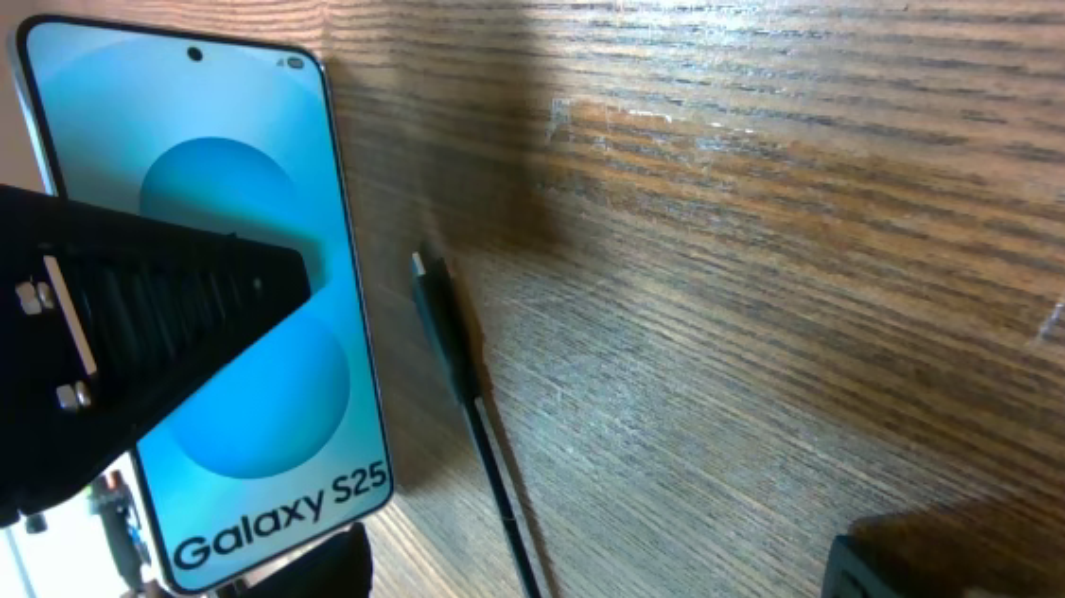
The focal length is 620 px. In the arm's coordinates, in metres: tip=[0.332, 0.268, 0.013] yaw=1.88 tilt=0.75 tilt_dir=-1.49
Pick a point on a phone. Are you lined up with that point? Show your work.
Phone: at (182, 129)
Spot straight below the gripper: (699, 497)
Error right in the picture ~ -0.135 m
Error up in the picture ~ 0.068 m
Picture right, in the arm's axes = (cos(yaw), sin(yaw)) = (cos(1.88), sin(1.88)) = (-0.304, 0.953)
Picture up, in the arm's axes = (-sin(yaw), cos(yaw)) = (-0.953, -0.304)
Move = error right * picture right + error up * picture up = -0.135 * (-0.304, 0.953) + 0.068 * (-0.953, -0.304) = (-0.024, -0.149) m
Target = tip + move = (0.332, 0.268) + (-0.024, -0.149) = (0.308, 0.119) m
Length of the move = sqrt((-0.024)**2 + (-0.149)**2) = 0.151 m
Lined up (within 0.02 m)? 0.151 >= 0.02, so no
